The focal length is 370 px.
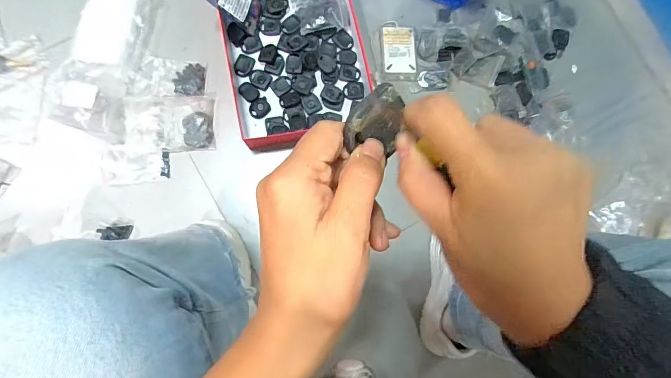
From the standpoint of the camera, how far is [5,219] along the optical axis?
0.623 m

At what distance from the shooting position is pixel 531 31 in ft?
2.161

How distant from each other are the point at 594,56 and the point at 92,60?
92.1 centimetres

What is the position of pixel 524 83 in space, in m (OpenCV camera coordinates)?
(0.359, -0.200, 0.680)

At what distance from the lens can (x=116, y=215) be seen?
640 mm

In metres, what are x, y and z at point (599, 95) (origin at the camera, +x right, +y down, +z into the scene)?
(0.506, -0.178, 0.680)

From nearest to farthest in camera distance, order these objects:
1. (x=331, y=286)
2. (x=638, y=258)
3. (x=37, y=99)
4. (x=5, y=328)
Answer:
(x=331, y=286) → (x=5, y=328) → (x=638, y=258) → (x=37, y=99)

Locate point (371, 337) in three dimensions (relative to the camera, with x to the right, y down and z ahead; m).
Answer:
(0.063, 0.257, 0.634)

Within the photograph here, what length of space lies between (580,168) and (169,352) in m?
0.241

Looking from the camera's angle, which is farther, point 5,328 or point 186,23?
point 186,23

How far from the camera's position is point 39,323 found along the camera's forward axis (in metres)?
0.185

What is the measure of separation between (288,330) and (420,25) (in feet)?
2.183

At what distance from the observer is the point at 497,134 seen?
176mm

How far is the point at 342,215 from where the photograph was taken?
15.9cm

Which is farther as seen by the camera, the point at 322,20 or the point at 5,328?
the point at 322,20

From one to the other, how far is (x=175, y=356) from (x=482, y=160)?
0.209m

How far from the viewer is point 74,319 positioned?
0.628 feet

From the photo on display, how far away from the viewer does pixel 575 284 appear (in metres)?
0.153

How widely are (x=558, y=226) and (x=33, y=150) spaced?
2.568 ft

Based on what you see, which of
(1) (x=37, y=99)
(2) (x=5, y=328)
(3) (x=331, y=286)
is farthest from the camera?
(1) (x=37, y=99)

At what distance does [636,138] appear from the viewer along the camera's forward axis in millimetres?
683

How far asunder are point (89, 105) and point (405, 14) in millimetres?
573
